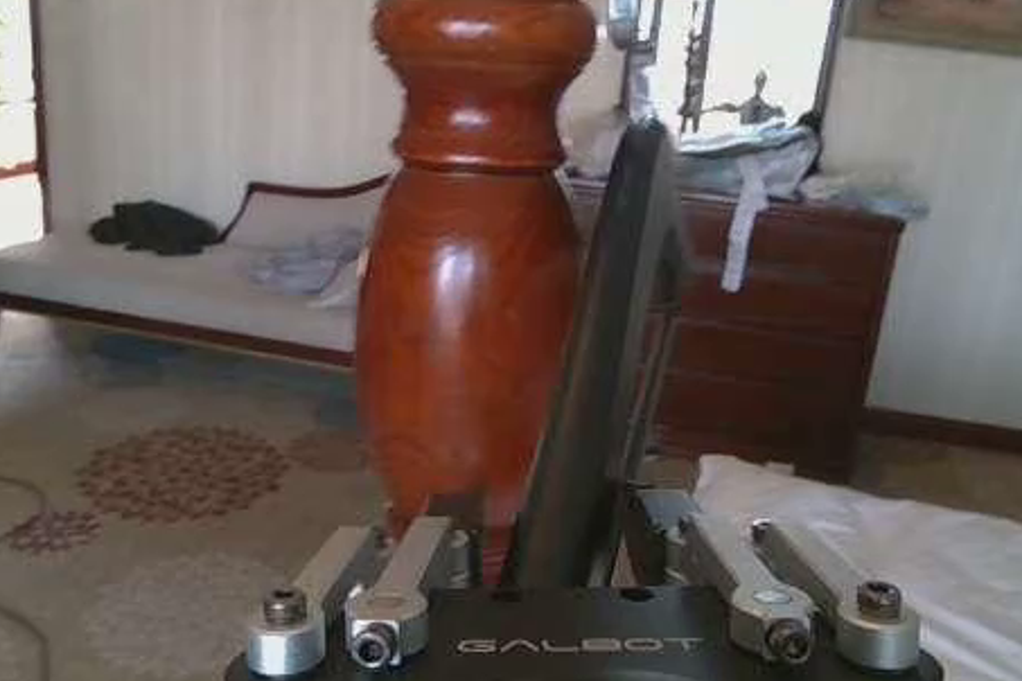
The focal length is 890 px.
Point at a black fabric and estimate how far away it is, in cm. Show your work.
Position in the image: (136, 226)
Opposite edges: (104, 218), (217, 239)
Size in pixels = sqrt((217 - 104)**2 + (239 - 218)**2) = 115 px
True size ~ 44.0 cm
Distance = focal length * true size / size in pixels = 890 * 44.0 / 115 = 340.5 cm
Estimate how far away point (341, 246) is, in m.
3.10
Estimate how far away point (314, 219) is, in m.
3.35
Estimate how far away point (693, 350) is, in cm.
291.2
